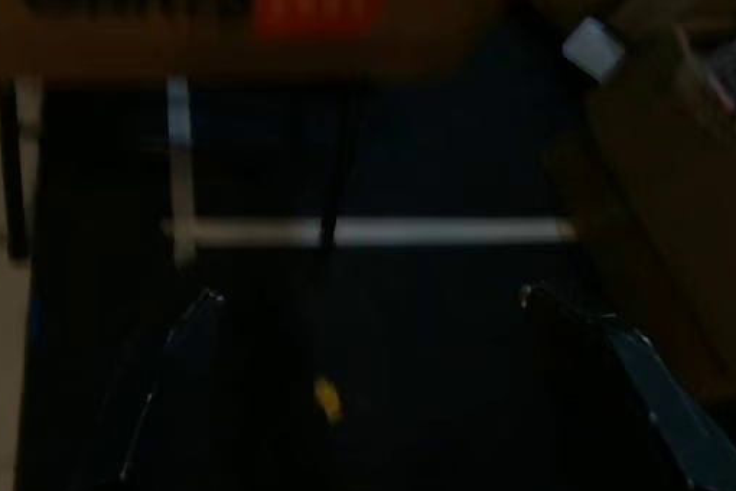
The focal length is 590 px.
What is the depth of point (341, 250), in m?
0.851
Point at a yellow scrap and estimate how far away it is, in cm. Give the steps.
Position in the image: (325, 399)
Endpoints: (320, 377), (336, 423)
Size in the image = sqrt((336 - 320)^2 + (423 - 377)^2) = 49 px
Physical size: about 6.1 cm
Distance from the camera = focal length * physical size / size in the image = 590 * 6.1 / 49 = 73.4 cm
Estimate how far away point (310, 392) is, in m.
0.751
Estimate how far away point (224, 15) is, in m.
0.371
